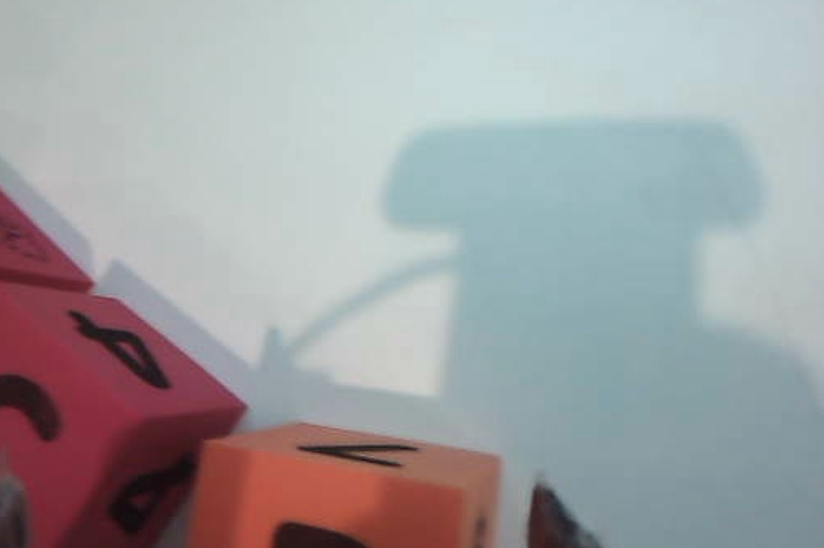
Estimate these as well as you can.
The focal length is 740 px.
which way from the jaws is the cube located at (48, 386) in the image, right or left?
Left
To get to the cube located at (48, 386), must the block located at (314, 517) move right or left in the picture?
Left
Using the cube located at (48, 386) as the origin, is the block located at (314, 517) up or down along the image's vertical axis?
Down
